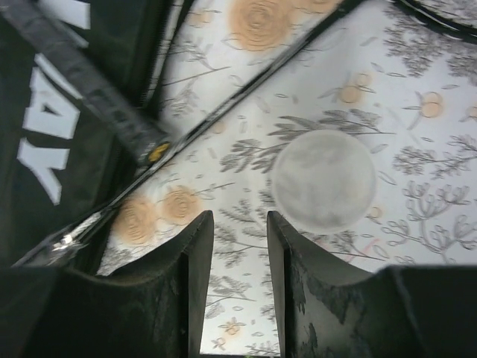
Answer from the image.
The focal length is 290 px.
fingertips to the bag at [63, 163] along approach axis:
8cm
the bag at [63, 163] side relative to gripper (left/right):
Left
